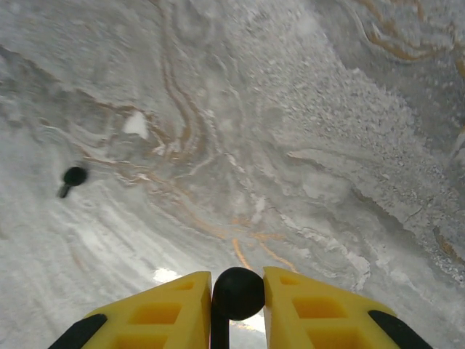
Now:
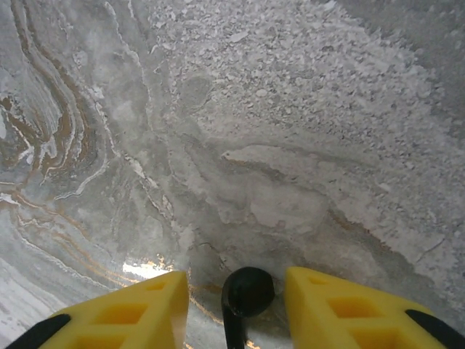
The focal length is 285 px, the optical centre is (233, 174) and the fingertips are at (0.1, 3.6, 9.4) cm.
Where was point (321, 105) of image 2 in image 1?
[349, 127]
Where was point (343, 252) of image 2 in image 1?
[359, 215]
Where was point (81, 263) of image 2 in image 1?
[189, 219]
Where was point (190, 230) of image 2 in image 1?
[263, 199]
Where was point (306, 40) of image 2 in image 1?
[341, 89]
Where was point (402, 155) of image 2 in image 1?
[397, 158]
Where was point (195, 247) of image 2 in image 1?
[265, 210]
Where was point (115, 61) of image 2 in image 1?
[223, 95]
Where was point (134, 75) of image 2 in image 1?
[234, 104]
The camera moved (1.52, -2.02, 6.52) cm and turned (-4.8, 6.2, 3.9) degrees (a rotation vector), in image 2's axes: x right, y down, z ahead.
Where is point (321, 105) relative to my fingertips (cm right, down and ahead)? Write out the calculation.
Same point in image 1: (349, 127)
Lens distortion: small
With the camera's turn undone = (349, 127) rotated by (4.8, -6.2, -3.9) degrees = (312, 98)
Shift in x = 312 - 321 = -9 px, too small to triangulate
Depth ≈ 8.9 cm
Right of the camera = (x - centre x) * depth / focal length = (321 - 233) * 8.9 / 285 = 2.7 cm
Down from the camera = (y - centre y) * depth / focal length = (105 - 174) * 8.9 / 285 = -2.2 cm
From the fingertips = (right, down, depth) - fingertips = (2.7, -2.2, 8.9) - (0.1, 3.6, 9.4) = (2.6, -5.8, -0.5) cm
Between the fingers? no
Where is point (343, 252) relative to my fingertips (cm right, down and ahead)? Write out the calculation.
Same point in image 1: (359, 215)
Lens distortion: small
With the camera's turn undone = (359, 215) rotated by (4.8, -6.2, -3.9) degrees = (324, 182)
Shift in y = 182 - 252 = -70 px
Pixels from centre = 182 - 174 = 8 px
Depth = (focal length * move down - pixels from centre * move ahead) / shift = (285 * (-2.02) - 8 * 6.52) / (-70) = (-575.7 - 52.16) / (-70) = -627.86 / (-70) = 9.0 cm
Right of the camera = (x - centre x) * depth / focal length = (343 - 233) * 9.0 / 285 = 3.5 cm
Down from the camera = (y - centre y) * depth / focal length = (252 - 174) * 9.0 / 285 = 2.5 cm
From the fingertips = (right, down, depth) - fingertips = (3.5, 2.5, 9.0) - (0.1, 3.6, 9.4) = (3.4, -1.1, -0.4) cm
Between the fingers? maybe
